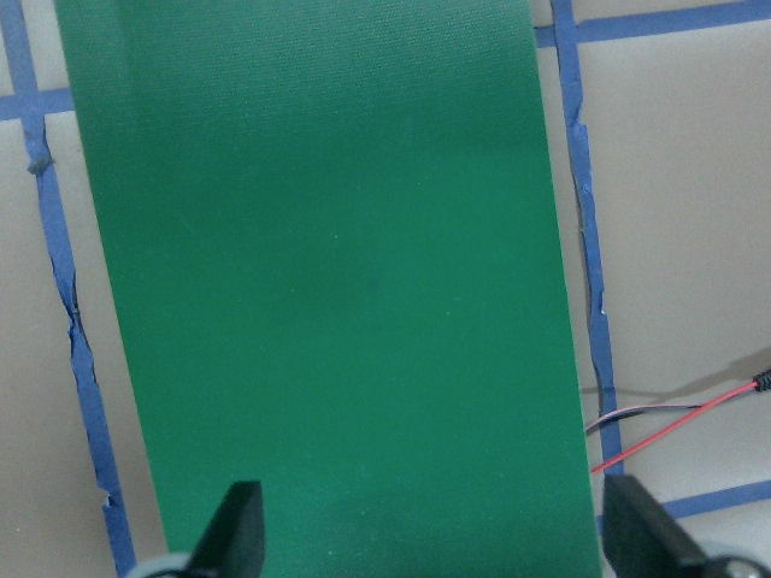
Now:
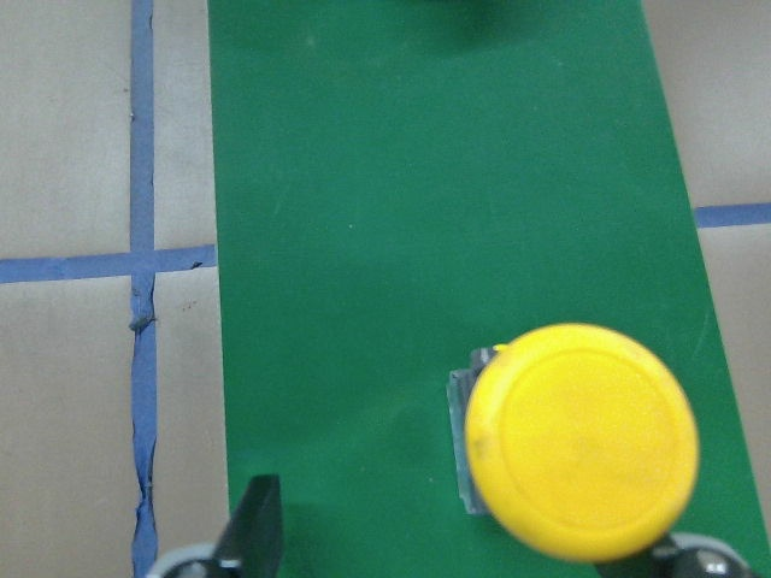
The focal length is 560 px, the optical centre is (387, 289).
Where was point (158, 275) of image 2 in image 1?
[47, 116]
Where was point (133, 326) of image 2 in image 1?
[32, 170]
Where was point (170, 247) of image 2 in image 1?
[54, 88]
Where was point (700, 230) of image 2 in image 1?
[583, 46]
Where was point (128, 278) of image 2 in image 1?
[18, 122]
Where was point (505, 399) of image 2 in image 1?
moved
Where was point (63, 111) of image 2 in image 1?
out of view
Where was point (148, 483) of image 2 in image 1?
[75, 309]
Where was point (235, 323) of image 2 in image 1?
[102, 165]
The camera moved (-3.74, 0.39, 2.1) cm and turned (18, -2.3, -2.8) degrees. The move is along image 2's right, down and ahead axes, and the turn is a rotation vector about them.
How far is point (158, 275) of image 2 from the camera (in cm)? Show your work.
Same point in image 1: (47, 116)
Lens distortion: small
Corrected for the turn = (47, 116) rotated by (-18, 2.3, 2.8) degrees = (96, 284)
Parallax in x = 96 - 158 = -62 px
Pixels from centre = 96 - 387 = -291 px
Depth = (focal length * move right - pixels from centre * move ahead) / parallax = (560 * (-3.74) - (-291) * 2.1) / (-62) = (-2094.4 - (-611.1)) / (-62) = -1483.3 / (-62) = 23.9 cm
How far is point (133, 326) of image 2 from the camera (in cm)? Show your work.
Same point in image 1: (32, 170)
Lens distortion: small
Corrected for the turn = (32, 170) rotated by (-18, 2.3, 2.8) degrees = (71, 333)
Parallax in x = 71 - 133 = -62 px
Pixels from centre = 71 - 387 = -316 px
Depth = (focal length * move right - pixels from centre * move ahead) / parallax = (560 * (-3.74) - (-316) * 2.1) / (-62) = (-2094.4 - (-663.6)) / (-62) = -1430.8 / (-62) = 23.1 cm
